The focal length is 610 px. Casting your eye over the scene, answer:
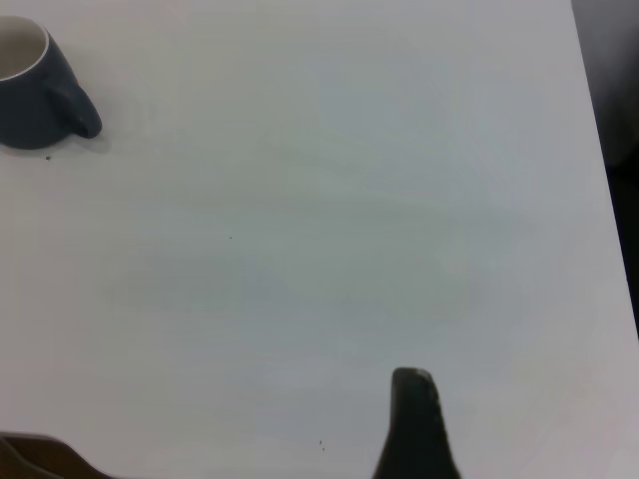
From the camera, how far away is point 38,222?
0.519 m

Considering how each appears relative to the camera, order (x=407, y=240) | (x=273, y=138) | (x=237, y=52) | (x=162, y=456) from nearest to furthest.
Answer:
(x=162, y=456)
(x=407, y=240)
(x=273, y=138)
(x=237, y=52)

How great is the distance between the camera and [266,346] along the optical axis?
47.5 centimetres

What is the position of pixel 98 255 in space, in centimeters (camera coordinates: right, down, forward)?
(-17.9, 0.9, 50.6)

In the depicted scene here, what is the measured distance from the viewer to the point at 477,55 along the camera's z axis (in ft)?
2.053

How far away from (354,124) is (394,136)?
0.130 ft

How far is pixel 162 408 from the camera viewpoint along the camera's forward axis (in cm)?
45.0

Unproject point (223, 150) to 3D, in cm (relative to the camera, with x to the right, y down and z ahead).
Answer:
(-8.4, -8.7, 56.0)

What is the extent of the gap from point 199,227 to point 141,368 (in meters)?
0.128

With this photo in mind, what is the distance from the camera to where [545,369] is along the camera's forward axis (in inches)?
18.65

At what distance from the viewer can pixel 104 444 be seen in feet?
1.434

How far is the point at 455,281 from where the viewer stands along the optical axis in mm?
506

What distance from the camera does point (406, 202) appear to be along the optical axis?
541mm

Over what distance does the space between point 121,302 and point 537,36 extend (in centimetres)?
49.4

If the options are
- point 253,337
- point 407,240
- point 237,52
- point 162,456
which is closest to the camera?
point 162,456

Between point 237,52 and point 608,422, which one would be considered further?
point 237,52

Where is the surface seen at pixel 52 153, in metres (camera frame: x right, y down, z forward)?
(-0.236, -0.083, 0.552)

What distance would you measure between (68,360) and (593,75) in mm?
877

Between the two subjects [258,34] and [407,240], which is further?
[258,34]

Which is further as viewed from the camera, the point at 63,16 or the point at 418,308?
the point at 63,16

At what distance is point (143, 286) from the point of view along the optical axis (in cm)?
49.5

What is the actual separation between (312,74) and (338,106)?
0.157 ft
